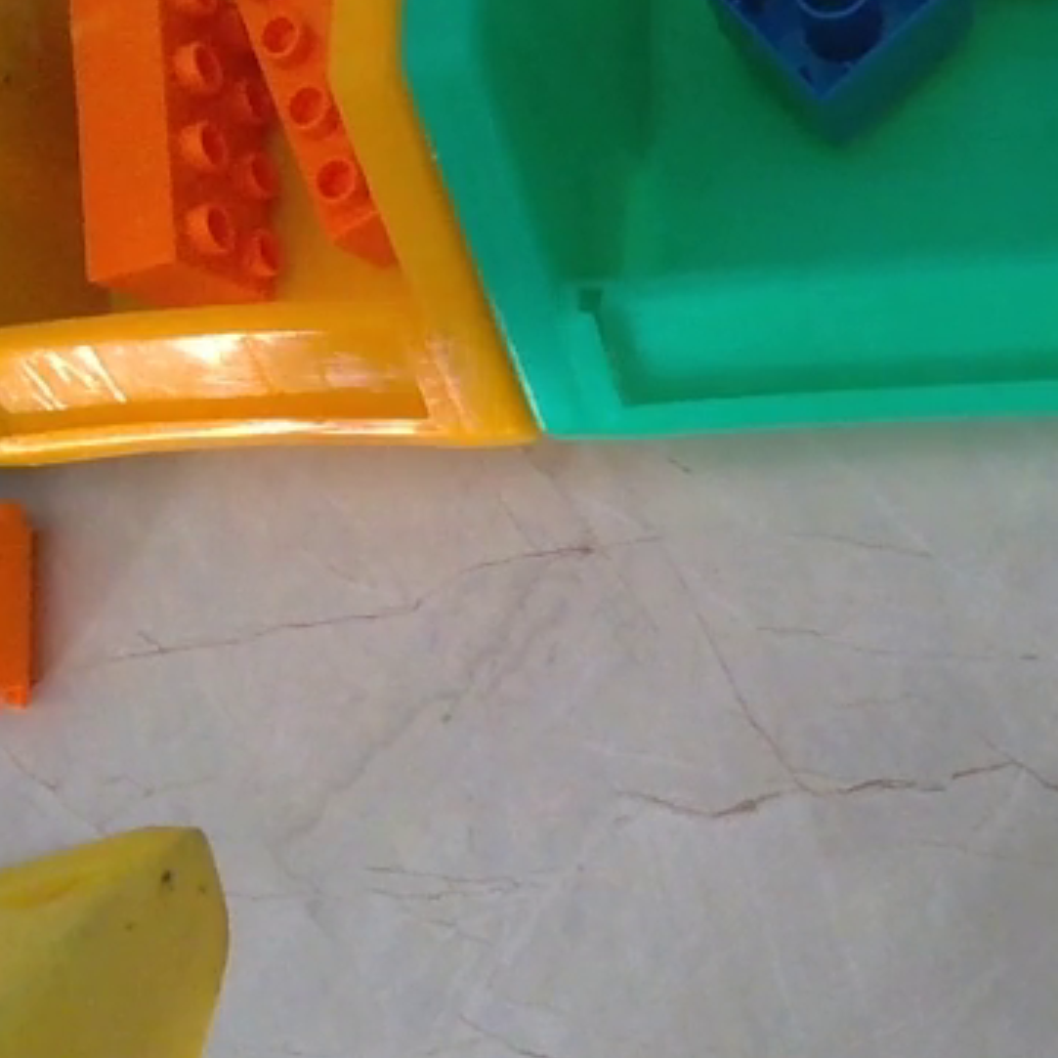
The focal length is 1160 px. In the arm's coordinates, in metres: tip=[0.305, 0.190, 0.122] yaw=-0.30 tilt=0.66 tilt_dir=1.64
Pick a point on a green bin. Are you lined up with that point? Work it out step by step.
Green bin: at (907, 329)
Where the gripper would land if lowered straight down: (847, 747)
Error right in the image ≈ 0.016 m
Error up in the image ≈ 0.061 m
Image right, in the arm's axes = (cos(yaw), sin(yaw)) = (cos(-0.30), sin(-0.30)) = (0.955, -0.296)
Image up, in the arm's axes = (-sin(yaw), cos(yaw)) = (0.296, 0.955)
Move = error right · image right + error up · image up = 0.016 · (0.955, -0.296) + 0.061 · (0.296, 0.955) = (0.033, 0.054) m
Target = tip + move = (0.305, 0.190) + (0.033, 0.054) = (0.338, 0.244) m
Distance to move = √(0.033² + 0.054²) = 0.063 m
Lined up (within 0.02 m)? 0.063 ≥ 0.02, so no
